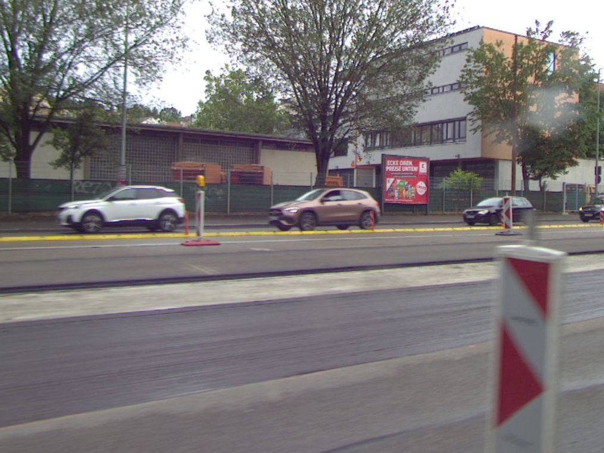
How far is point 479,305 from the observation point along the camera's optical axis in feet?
26.1

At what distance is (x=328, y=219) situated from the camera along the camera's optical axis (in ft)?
71.2

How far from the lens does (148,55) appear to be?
73.9 feet

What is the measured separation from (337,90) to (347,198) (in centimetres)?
1142

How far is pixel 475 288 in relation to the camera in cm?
915

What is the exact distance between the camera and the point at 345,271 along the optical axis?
10.5 metres

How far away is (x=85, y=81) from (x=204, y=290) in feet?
56.0

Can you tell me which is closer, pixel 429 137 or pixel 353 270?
pixel 353 270

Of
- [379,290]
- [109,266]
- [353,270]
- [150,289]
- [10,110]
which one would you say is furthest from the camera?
[10,110]

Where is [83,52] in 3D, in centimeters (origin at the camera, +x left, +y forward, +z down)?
(928, 2393, -708)

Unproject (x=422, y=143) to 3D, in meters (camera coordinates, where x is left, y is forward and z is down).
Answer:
(-10.72, 52.24, -7.19)

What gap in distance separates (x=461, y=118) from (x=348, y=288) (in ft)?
144

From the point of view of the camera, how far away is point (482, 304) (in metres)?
7.99

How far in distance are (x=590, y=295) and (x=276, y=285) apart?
15.1ft

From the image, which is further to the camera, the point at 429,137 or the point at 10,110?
the point at 429,137

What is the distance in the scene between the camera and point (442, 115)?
164 ft

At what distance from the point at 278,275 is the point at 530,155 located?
121ft

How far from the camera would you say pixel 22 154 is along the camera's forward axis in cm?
2433

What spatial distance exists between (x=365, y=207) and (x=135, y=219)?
8.18 metres

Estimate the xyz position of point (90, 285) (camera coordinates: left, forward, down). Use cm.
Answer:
(307, 840, 81)

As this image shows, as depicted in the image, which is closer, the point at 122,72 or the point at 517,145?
the point at 122,72

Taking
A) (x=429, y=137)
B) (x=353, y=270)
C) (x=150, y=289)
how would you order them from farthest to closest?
(x=429, y=137) > (x=353, y=270) > (x=150, y=289)

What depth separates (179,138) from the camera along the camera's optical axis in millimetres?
38460
